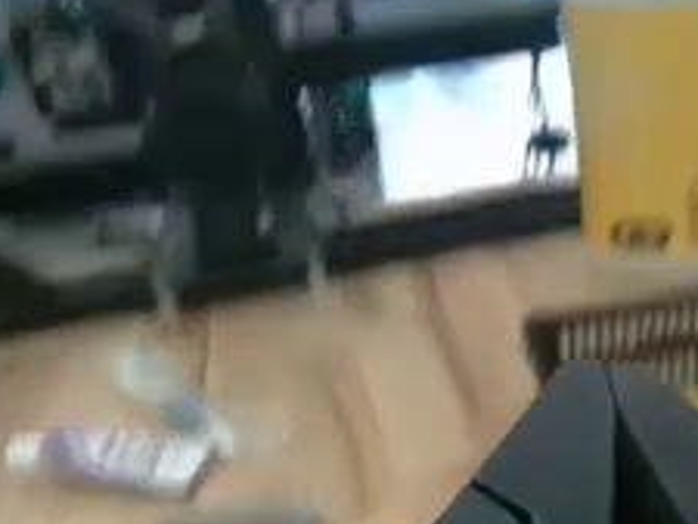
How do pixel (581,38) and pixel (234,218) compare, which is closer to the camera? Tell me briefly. That's pixel (581,38).
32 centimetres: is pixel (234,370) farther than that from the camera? Yes
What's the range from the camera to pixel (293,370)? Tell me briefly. It's 61.6 centimetres away.
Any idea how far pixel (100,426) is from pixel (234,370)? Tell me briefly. The distance is about 8.3 centimetres.
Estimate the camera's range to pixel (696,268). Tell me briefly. 62.9 centimetres or so.
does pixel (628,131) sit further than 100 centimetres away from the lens No
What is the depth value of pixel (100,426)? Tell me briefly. About 58.9 centimetres.
